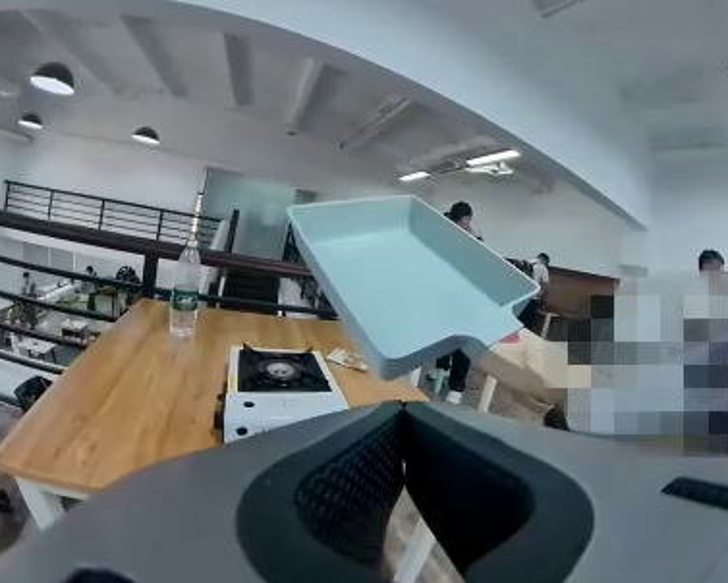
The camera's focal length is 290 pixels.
Need depth of the stove at [273, 385] from the camera. Tell me briefly. Relative to the camera, the stove at [273, 385] sits at a depth of 0.65 m.
From this vantage point, how far off is the pan at [404, 275]? Tell me briefly. Looking through the camera, the pan at [404, 275] is about 0.29 m away.
Of pixel [371, 47] and pixel [429, 143], which is a longer way from the camera? Tell me briefly. Out of pixel [371, 47] and pixel [429, 143], the one further from the camera is pixel [429, 143].
Estimate depth: pixel [491, 209]. Tell me briefly. From the lens, pixel [491, 209] is about 5.35 m away.
I'm wondering how far the stove at [273, 385] is from pixel [491, 209]. Tell me briefly. The segment joining pixel [491, 209] and the stove at [273, 385] has a length of 5.76 m.
At what distance from the camera does pixel [140, 217] appear? Tell me briefly. The distance between the lens and pixel [140, 217] is 5.09 m.
Which one is farther, camera-wise: pixel [290, 174] or pixel [379, 390]? Tell me briefly. Looking at pixel [290, 174] and pixel [379, 390], the one further back is pixel [290, 174].
Check: pixel [209, 333] nearer than 0.5 m to camera? No
